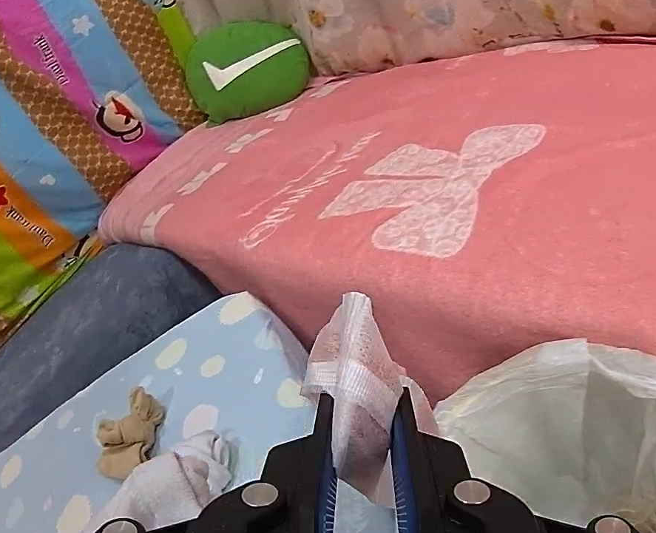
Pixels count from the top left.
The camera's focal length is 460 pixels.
Input: Please report the distance between the lens and the surface at <583, 304>. (in inches) Reply in plain English.
Output: That's 12 inches.
Input: Give an estimate of the distance between the surface at <508, 418> and the surface at <583, 304>. (in inches) Reply in plain English.
Output: Straight line: 4 inches.
Input: the depth at the surface at <29, 24>? (in inches) Reply in plain English.
Output: Looks like 33 inches.
